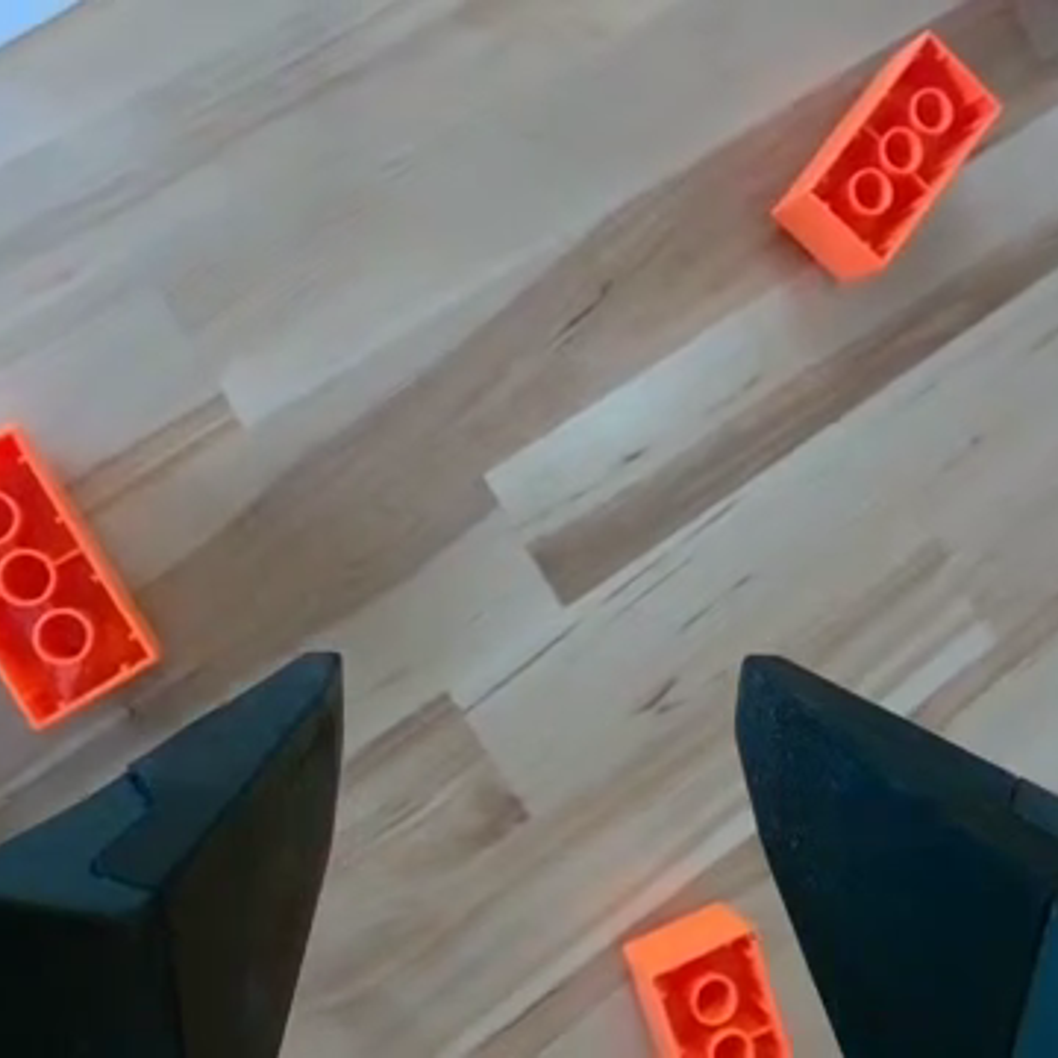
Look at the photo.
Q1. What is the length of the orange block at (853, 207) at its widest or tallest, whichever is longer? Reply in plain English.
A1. The longest measurement of the orange block at (853, 207) is around 7.1 cm.

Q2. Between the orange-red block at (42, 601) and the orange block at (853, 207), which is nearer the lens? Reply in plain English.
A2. For the orange block at (853, 207) versus the orange-red block at (42, 601), closer to the camera is the orange-red block.

